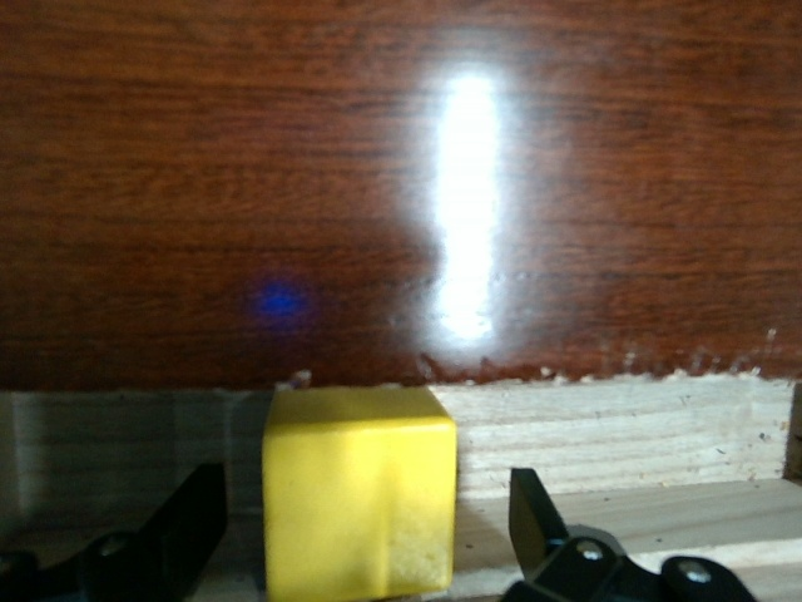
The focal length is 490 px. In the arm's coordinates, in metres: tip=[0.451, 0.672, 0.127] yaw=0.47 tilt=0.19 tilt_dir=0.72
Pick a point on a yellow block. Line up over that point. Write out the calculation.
Yellow block: pixel (356, 491)
Going straight down, the gripper lands at: (372, 479)
Gap right in the image ≈ -0.008 m
Gap up in the image ≈ 0.014 m (as if seen from straight overhead; perspective puts the point's pixel below the landing spot)
Image right, in the arm's axes = (cos(yaw), sin(yaw)) = (cos(0.47), sin(0.47)) = (0.892, 0.453)
Image up, in the arm's axes = (-sin(yaw), cos(yaw)) = (-0.453, 0.892)
Move = gap right · image right + gap up · image up = -0.008 · (0.892, 0.453) + 0.014 · (-0.453, 0.892) = (-0.013, 0.009) m
Target = tip + move = (0.451, 0.672) + (-0.013, 0.009) = (0.438, 0.681) m
Distance to move = √((-0.013)² + 0.009²) = 0.016 m
Lined up before the move (within 0.02 m)? 0.016 < 0.02, so yes
